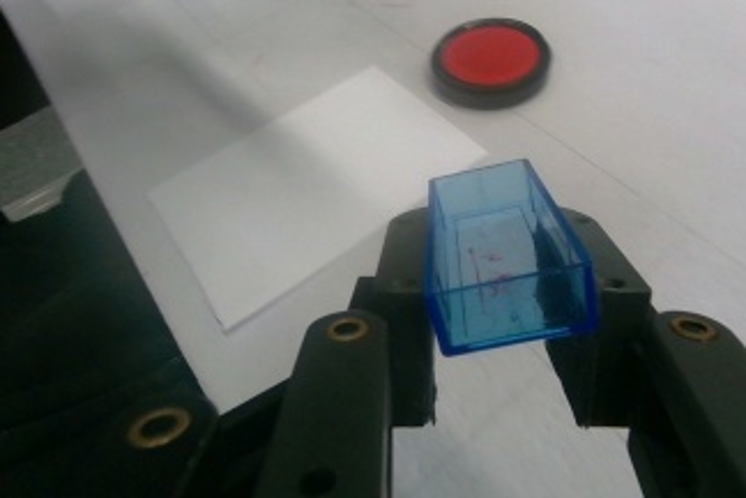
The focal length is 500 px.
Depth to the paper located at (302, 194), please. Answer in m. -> 0.253 meters
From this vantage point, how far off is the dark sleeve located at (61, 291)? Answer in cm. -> 25.3 centimeters
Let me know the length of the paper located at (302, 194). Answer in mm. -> 147 millimeters
